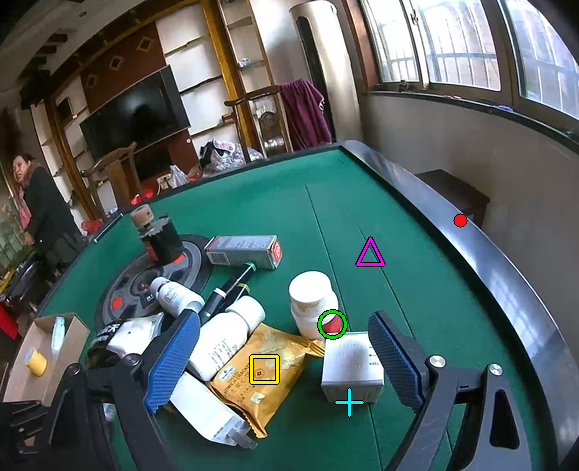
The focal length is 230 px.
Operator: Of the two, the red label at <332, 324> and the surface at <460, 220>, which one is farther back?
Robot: the surface at <460, 220>
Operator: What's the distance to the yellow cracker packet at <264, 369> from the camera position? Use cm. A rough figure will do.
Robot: 14 cm
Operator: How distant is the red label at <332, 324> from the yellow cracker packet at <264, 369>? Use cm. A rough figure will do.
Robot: 6 cm
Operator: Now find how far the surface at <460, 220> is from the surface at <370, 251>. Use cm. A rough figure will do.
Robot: 14 cm
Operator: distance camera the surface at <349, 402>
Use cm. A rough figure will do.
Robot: 12 cm
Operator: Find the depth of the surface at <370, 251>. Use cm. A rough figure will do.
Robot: 25 cm
